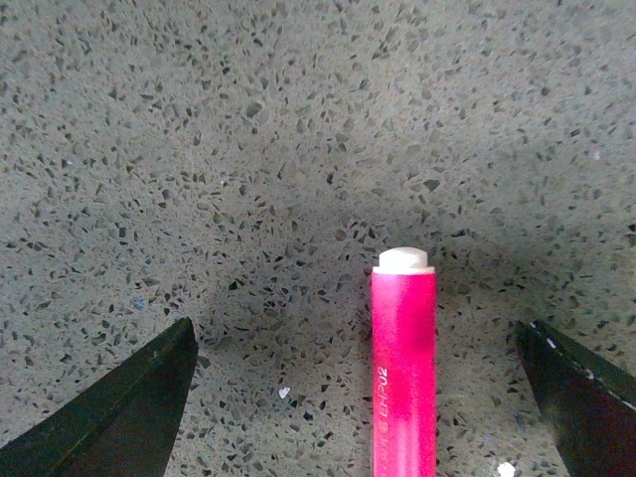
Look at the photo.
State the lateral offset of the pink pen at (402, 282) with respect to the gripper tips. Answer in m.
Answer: 0.01 m to the right
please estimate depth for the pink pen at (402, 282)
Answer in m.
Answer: Roughly 0.09 m
